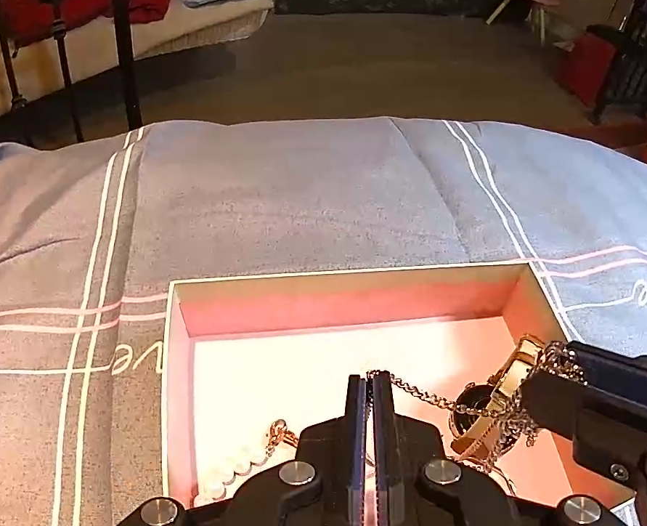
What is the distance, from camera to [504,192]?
35.5 centimetres

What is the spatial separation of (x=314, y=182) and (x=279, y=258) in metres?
0.083

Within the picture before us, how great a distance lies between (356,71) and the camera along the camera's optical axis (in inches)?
66.23

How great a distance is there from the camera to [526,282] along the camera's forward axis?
0.239 metres

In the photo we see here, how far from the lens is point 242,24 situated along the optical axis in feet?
4.007

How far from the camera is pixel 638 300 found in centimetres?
28.0

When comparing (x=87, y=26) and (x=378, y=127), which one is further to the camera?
(x=87, y=26)

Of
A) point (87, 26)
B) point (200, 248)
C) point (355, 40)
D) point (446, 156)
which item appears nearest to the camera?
point (200, 248)

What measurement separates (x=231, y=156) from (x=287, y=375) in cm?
20.9

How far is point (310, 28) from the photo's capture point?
2001mm

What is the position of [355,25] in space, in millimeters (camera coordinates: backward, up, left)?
(-2071, 1224, -139)

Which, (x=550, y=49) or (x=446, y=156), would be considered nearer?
(x=446, y=156)

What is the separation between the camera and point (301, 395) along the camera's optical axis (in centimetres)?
22.6

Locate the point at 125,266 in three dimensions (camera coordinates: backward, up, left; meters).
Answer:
(-0.284, -0.002, 0.136)

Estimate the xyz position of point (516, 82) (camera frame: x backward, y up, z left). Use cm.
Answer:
(-179.6, 84.1, -86.9)

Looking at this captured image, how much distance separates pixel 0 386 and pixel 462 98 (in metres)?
1.729

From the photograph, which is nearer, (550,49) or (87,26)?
(87,26)

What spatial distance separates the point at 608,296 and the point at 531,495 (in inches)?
6.71

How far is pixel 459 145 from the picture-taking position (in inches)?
15.35

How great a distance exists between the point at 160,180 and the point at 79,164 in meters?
0.098

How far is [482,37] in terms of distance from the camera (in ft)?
7.149

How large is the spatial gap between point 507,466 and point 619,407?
0.466 feet

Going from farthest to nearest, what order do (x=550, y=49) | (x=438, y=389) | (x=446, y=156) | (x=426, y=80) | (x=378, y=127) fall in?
1. (x=550, y=49)
2. (x=426, y=80)
3. (x=378, y=127)
4. (x=446, y=156)
5. (x=438, y=389)
